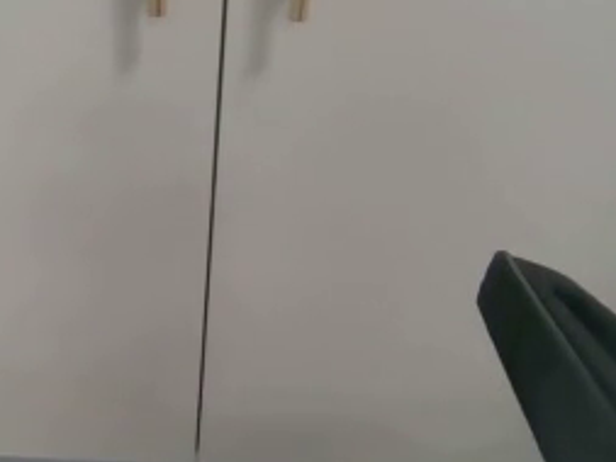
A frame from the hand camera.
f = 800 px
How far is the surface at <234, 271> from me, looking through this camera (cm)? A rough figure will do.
58
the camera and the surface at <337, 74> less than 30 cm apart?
No.
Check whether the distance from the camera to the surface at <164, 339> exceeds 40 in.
No.
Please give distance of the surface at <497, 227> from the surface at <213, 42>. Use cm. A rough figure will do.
23
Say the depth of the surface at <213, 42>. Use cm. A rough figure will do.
48
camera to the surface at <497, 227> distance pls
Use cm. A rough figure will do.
58
